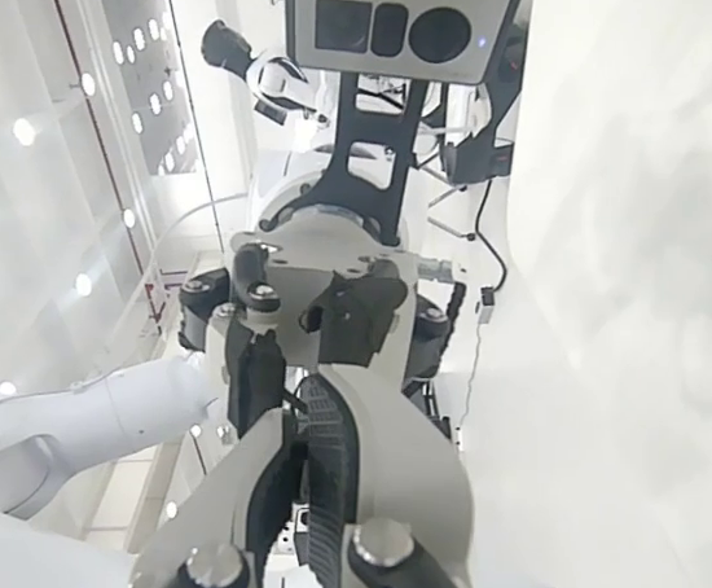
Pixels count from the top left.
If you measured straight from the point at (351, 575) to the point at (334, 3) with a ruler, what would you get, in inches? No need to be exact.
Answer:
The distance is about 6 inches.
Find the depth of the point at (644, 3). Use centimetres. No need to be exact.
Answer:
Looks like 36 centimetres.
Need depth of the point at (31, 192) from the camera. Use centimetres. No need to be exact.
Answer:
That's 577 centimetres.
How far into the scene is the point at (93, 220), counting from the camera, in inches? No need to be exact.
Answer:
It's roughly 261 inches from the lens.
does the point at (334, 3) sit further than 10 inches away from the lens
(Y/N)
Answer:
N.
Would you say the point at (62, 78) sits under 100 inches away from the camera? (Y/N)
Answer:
N.
